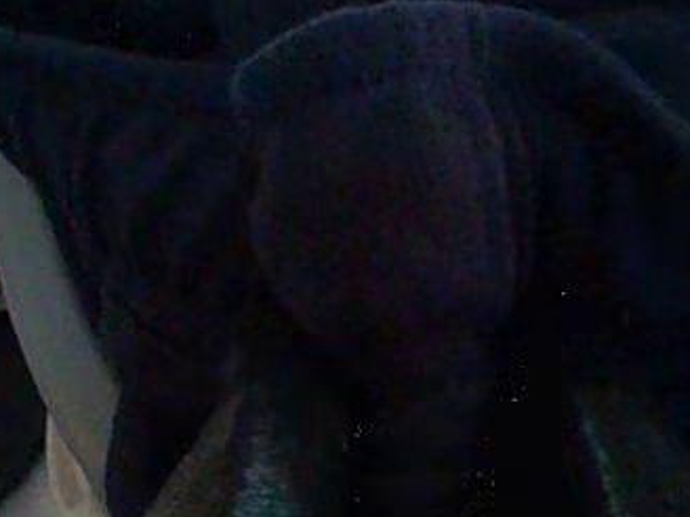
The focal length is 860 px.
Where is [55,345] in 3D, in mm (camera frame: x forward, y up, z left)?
(139, -14, 47)

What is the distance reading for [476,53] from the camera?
7.1 centimetres

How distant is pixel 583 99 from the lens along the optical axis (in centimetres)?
7.6

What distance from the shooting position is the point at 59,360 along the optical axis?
0.14m

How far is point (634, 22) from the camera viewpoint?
91 mm

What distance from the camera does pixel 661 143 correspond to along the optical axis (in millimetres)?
77

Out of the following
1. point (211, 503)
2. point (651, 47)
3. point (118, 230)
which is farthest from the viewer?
point (118, 230)

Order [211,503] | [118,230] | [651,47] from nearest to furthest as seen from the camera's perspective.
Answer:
[211,503]
[651,47]
[118,230]

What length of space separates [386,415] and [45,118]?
71 millimetres

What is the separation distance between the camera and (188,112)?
103mm

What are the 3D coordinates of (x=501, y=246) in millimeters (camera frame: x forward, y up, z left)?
(73, 1, -14)

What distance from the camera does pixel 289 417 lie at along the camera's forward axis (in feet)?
0.22

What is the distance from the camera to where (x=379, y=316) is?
0.236 ft

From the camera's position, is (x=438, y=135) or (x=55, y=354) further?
(x=55, y=354)

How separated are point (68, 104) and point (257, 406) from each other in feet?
0.21

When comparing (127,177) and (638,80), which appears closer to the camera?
(638,80)

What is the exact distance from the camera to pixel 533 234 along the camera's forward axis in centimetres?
7.7

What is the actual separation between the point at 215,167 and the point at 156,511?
43 millimetres

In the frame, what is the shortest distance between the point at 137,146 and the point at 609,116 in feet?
0.19

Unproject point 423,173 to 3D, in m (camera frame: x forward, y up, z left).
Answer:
(0.068, 0.007, -0.006)

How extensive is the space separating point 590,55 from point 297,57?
26mm

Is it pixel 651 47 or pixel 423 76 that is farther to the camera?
pixel 651 47
